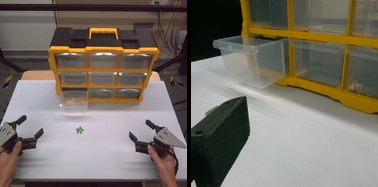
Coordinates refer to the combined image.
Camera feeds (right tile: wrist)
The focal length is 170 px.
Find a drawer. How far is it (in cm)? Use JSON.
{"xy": [251, 60], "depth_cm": 29.6}
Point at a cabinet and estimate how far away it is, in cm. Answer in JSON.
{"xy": [359, 43], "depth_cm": 25.4}
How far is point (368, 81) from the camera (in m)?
0.279
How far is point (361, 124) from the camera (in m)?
0.258
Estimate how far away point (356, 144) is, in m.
0.221
